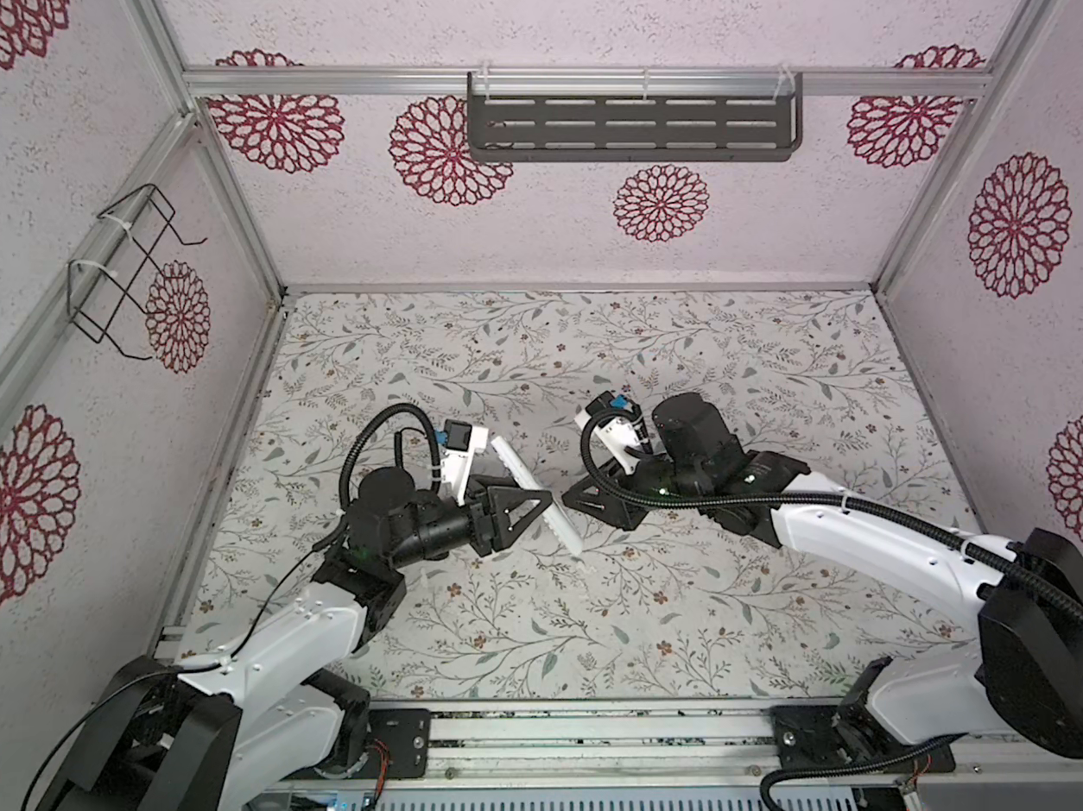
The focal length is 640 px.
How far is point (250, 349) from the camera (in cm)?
120.9
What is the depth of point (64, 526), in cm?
74.4
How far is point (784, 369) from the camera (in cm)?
111.5
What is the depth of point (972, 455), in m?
1.035
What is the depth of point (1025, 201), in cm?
92.0
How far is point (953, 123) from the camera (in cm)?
102.0
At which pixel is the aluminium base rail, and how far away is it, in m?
(416, 748), 0.744 m
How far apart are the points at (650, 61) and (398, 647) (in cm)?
88.4
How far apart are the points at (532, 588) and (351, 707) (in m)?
0.282
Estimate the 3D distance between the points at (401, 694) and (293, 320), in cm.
68.7
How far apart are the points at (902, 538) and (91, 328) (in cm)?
83.9
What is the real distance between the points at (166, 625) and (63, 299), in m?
0.460
